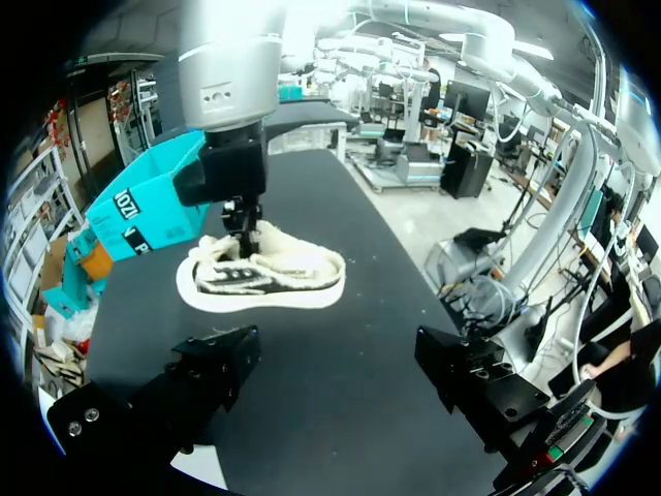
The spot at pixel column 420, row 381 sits 0.228 m from the camera.
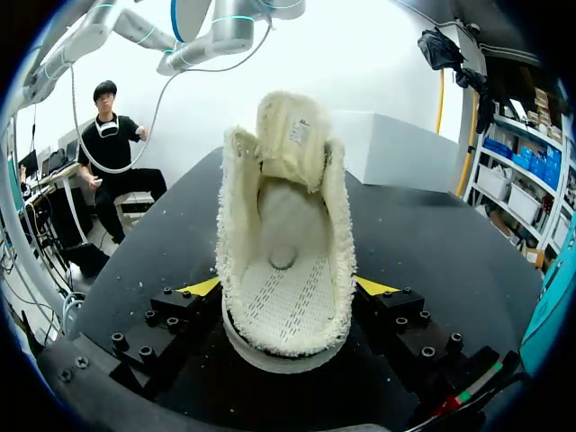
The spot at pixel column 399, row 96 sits 1.198 m from the camera.
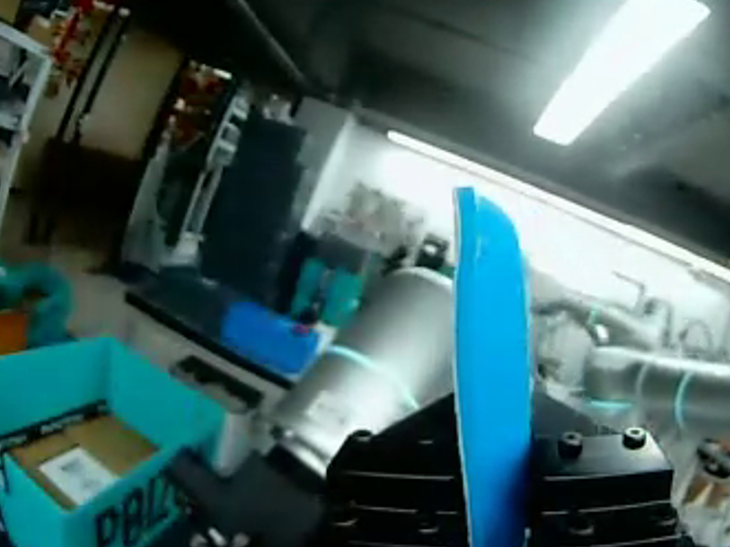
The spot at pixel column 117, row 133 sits 4.035 m from the camera.
